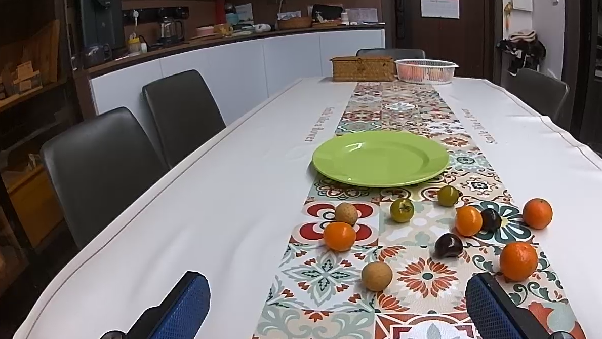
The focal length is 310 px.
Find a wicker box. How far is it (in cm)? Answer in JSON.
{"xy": [348, 69], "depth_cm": 120.8}
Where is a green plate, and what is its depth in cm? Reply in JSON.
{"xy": [376, 158], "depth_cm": 51.5}
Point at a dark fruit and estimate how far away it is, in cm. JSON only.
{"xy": [449, 245], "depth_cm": 29.1}
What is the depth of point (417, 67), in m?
1.114
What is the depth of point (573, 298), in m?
0.222
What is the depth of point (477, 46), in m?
2.279
